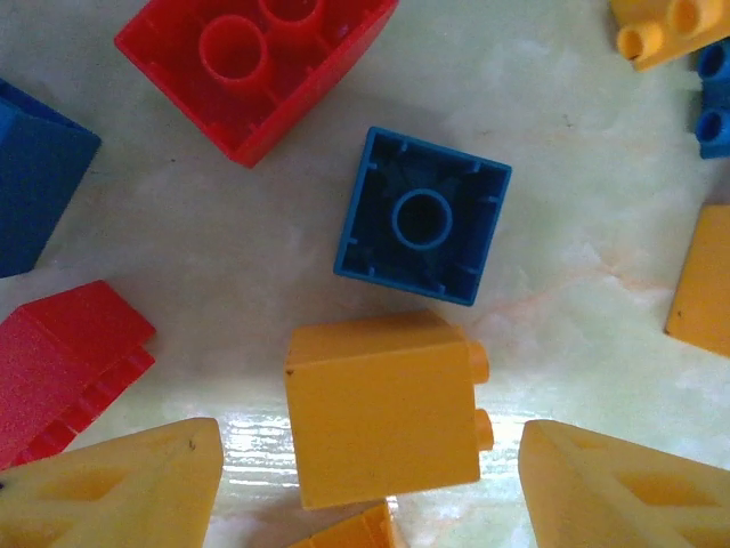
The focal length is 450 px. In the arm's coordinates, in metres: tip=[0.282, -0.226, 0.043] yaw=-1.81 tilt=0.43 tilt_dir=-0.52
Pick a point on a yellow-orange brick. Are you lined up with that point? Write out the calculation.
Yellow-orange brick: pixel (382, 417)
Spot straight below the gripper: (370, 413)
Offset right in the picture ≈ 0.002 m
Offset up in the picture ≈ 0.000 m
Picture right, in the arm's axes = (cos(yaw), sin(yaw)) = (cos(-1.81), sin(-1.81)) = (-0.237, -0.972)
Picture up, in the arm's axes = (-sin(yaw), cos(yaw)) = (0.972, -0.237)
Move = offset right * picture right + offset up * picture up = 0.002 * (-0.237, -0.972) + 0.000 * (0.972, -0.237) = (0.000, -0.002) m
Target = tip + move = (0.282, -0.226) + (0.000, -0.002) = (0.282, -0.228) m
Distance to move = sqrt(0.000^2 + (-0.002)^2) = 0.002 m
Lined up (within 0.02 m)? 0.002 < 0.02, so yes
